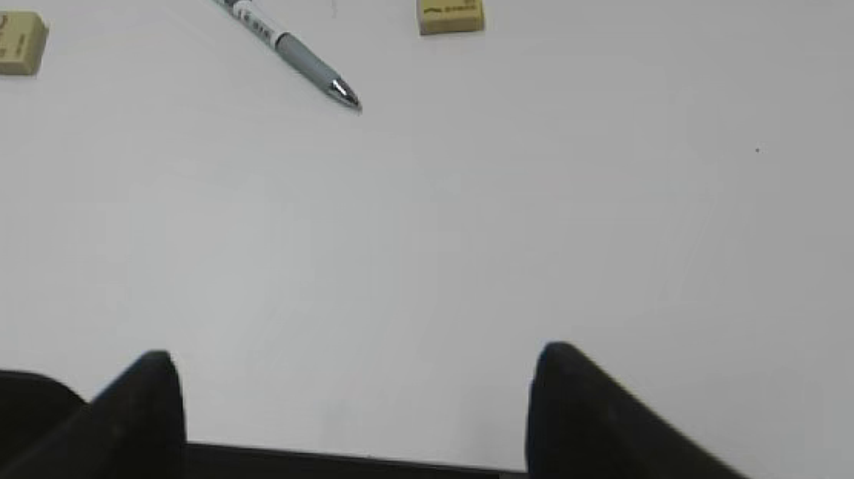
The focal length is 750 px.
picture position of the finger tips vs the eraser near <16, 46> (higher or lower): lower
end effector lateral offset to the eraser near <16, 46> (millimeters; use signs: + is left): +169
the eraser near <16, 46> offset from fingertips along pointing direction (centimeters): 30.1
